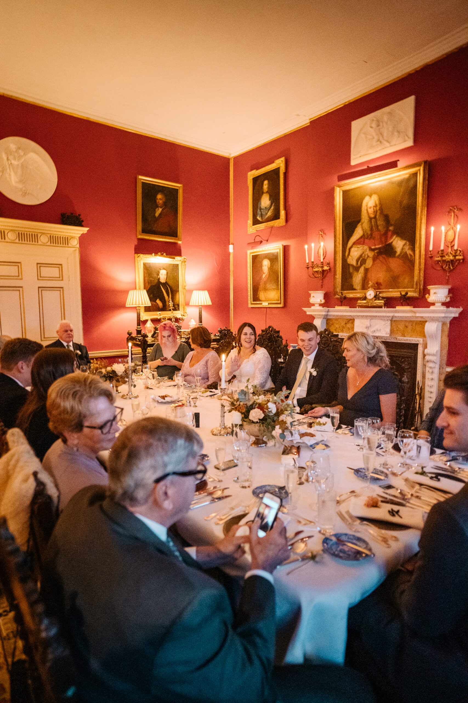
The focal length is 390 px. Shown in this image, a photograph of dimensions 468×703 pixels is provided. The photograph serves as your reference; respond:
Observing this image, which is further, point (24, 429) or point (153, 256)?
point (153, 256)

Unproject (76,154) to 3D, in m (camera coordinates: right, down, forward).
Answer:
(-2.34, -2.93, 5.86)

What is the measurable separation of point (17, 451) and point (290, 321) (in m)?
5.61

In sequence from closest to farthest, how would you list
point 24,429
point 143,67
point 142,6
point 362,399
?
1. point 24,429
2. point 362,399
3. point 142,6
4. point 143,67

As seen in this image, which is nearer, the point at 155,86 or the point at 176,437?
the point at 176,437

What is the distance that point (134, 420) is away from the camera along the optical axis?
286 cm

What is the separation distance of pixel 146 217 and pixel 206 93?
81.2 inches

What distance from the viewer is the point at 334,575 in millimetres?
1219

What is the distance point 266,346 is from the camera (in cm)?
461

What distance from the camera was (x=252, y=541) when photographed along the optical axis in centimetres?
126

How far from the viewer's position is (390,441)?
204cm

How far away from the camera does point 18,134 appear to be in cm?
536

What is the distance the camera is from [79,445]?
5.43 feet

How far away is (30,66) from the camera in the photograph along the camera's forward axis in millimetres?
4816

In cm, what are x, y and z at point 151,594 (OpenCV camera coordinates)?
(-17, 50, 81)

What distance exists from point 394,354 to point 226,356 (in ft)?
7.03

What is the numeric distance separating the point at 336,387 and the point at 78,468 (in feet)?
9.30

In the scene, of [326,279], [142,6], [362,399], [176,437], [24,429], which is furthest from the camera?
[326,279]

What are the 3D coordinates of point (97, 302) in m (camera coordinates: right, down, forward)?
(-2.17, -0.78, 6.25)

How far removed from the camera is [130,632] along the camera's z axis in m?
0.79

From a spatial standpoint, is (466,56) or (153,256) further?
(153,256)

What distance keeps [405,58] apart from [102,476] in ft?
18.4

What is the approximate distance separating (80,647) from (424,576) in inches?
35.1
